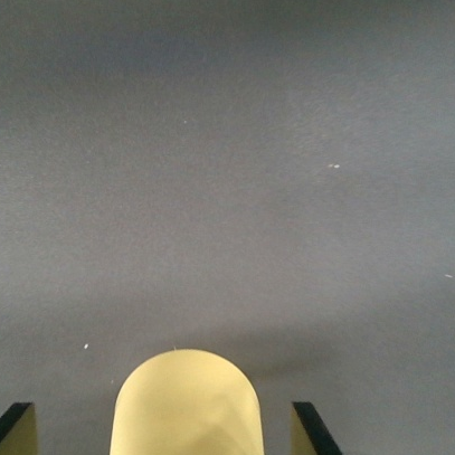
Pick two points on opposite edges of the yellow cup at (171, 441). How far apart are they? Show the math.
True span ≈ 5.9 cm
Edges: (112, 441), (262, 441)
Span in pixels = 262 - 112 = 150 px
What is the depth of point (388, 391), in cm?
22.2
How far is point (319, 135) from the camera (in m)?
0.203
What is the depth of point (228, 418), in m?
0.164
